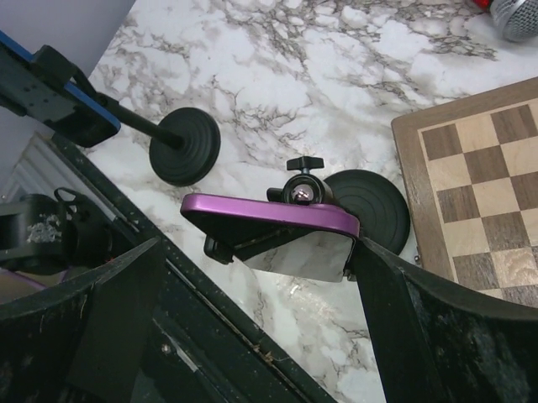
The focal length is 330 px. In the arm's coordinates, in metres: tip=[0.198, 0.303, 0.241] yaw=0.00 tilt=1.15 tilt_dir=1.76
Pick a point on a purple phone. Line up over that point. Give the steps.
Purple phone: pixel (269, 217)
Going straight down, the gripper lands at: (263, 248)
Gap right in the image ≈ 0.014 m
Gap up in the image ≈ 0.009 m
Image right, in the arm's axes = (cos(yaw), sin(yaw)) = (cos(0.00), sin(0.00)) = (1.000, 0.000)
Image up, in the arm's axes = (-sin(yaw), cos(yaw)) = (0.000, 1.000)
Move = gap right · image right + gap up · image up = 0.014 · (1.000, 0.000) + 0.009 · (0.000, 1.000) = (0.014, 0.009) m
Target = tip + move = (0.198, 0.303) + (0.014, 0.009) = (0.212, 0.312) m
Length of the move = √(0.014² + 0.009²) = 0.017 m
Lined up before the move (within 0.02 m)? 0.017 < 0.02, so yes
